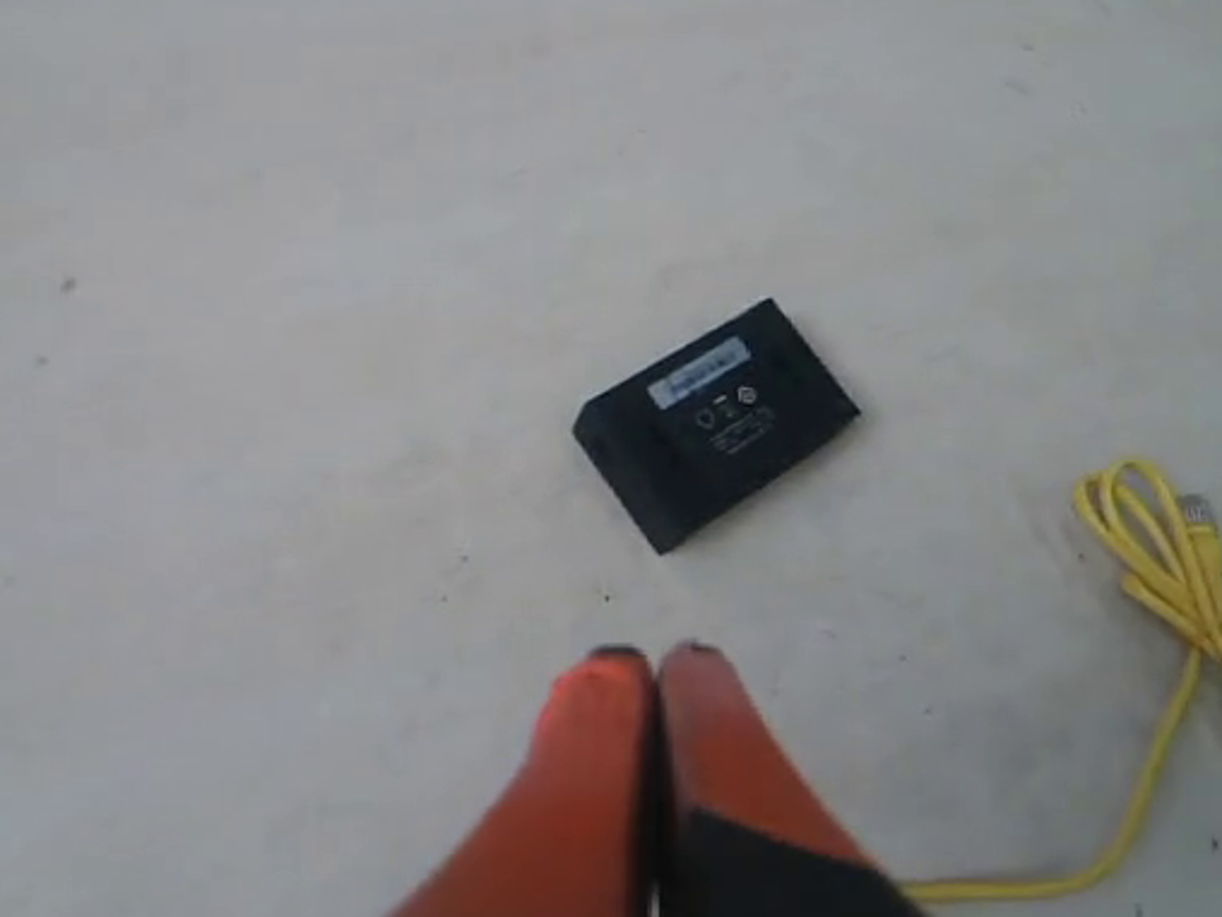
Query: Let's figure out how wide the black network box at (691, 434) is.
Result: 5 centimetres
